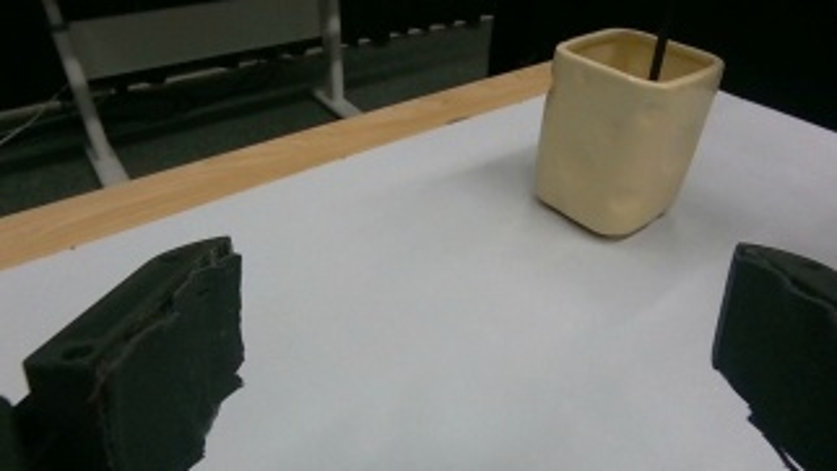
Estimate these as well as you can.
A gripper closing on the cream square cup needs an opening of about 10.0 centimeters.
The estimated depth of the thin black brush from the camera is 34.4 centimeters.
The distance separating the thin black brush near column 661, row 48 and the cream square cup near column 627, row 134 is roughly 6.4 centimeters.
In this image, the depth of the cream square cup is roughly 32.8 centimeters.
